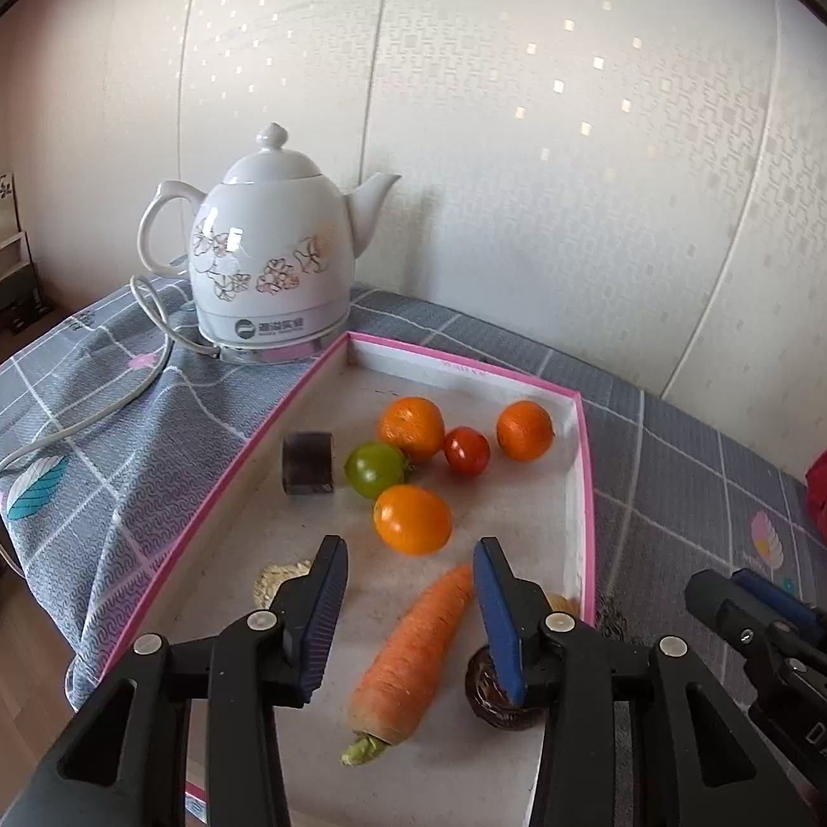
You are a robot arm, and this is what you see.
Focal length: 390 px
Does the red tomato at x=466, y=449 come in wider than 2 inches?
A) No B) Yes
A) No
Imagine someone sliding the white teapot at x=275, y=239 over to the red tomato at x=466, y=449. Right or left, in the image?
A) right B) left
A) right
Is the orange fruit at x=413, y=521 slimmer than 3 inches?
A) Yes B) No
A) Yes
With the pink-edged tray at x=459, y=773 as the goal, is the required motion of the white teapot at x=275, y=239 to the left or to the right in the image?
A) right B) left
A) right
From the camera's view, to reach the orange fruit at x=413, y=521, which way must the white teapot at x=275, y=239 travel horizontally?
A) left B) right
B) right
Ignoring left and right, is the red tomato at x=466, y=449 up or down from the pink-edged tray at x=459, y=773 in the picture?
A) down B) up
B) up
